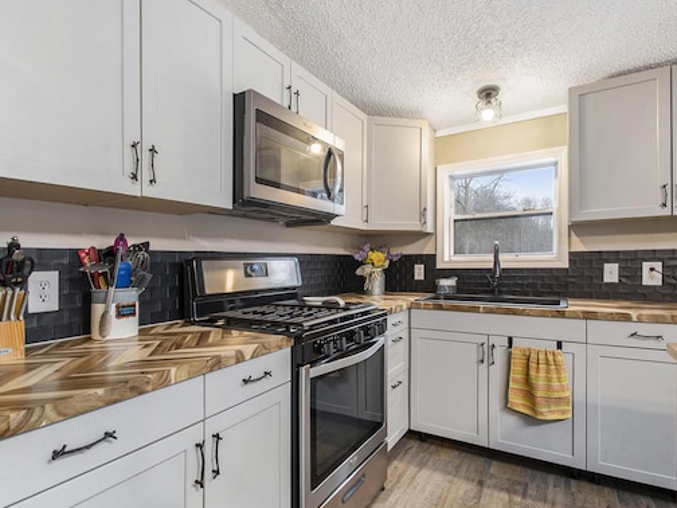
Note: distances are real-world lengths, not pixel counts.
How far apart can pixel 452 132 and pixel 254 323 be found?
234 centimetres

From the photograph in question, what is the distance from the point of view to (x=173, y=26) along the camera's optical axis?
1.29 meters

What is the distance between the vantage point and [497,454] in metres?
2.31

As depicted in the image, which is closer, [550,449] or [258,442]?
[258,442]

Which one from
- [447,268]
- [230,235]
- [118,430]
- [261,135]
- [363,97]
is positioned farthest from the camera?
[447,268]

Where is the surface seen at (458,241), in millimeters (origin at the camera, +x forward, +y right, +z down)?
(3066, 958, -105)

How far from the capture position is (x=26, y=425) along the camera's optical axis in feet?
2.17

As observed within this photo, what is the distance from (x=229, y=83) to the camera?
1512mm

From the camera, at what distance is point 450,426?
2336 millimetres

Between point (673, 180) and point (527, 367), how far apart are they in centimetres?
128

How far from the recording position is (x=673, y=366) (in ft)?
6.06

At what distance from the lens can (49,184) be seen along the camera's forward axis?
997 mm

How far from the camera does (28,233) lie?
1.21 m

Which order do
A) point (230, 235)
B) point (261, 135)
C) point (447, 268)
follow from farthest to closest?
point (447, 268), point (230, 235), point (261, 135)

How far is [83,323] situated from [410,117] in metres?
2.47

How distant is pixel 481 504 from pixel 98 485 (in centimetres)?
176

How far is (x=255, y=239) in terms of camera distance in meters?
2.10

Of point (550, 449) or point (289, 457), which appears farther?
point (550, 449)

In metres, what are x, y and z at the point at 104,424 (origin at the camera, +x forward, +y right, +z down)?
(0.80, -0.51, 0.36)

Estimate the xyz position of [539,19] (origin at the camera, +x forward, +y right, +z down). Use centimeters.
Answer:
(175, 91, -107)

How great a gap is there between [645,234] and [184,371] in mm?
2720

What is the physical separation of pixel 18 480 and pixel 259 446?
26.6 inches

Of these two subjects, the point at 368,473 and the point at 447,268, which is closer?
the point at 368,473
